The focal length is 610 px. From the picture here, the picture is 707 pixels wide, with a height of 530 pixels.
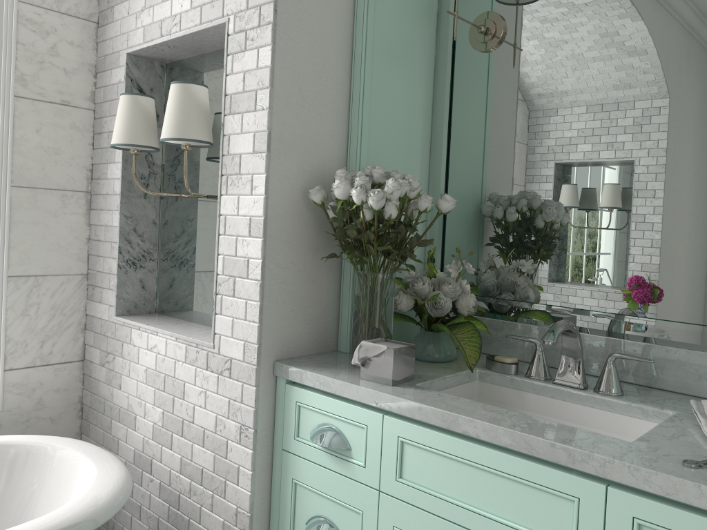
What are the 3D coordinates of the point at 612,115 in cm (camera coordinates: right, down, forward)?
(84, -40, 197)

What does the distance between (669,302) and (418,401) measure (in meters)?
0.86

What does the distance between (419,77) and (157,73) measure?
3.70 feet

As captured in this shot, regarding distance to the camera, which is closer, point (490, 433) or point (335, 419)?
point (490, 433)

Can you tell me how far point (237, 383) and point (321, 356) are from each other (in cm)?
29

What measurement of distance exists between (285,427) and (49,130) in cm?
163

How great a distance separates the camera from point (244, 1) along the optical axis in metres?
1.99

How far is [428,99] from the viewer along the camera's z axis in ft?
7.91

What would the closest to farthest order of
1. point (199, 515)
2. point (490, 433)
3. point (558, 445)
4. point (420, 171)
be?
point (558, 445)
point (490, 433)
point (199, 515)
point (420, 171)

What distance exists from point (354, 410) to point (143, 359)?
3.44 ft

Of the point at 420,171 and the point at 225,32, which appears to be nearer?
the point at 225,32

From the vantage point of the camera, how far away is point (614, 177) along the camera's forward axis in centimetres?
197

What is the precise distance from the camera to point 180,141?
2.22m

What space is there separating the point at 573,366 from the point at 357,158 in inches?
38.2

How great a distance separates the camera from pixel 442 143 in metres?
2.40

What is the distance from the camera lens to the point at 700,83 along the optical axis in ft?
5.91

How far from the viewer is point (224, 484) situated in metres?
2.02

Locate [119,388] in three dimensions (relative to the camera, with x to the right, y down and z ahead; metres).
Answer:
(-0.96, 0.61, 2.51)

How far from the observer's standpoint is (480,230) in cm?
229

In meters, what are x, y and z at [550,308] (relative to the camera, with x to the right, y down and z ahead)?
(0.67, 0.23, 2.09)

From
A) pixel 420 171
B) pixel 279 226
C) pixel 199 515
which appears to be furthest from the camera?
pixel 420 171

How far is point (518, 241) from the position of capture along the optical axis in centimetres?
219

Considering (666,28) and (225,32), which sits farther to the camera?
(225,32)
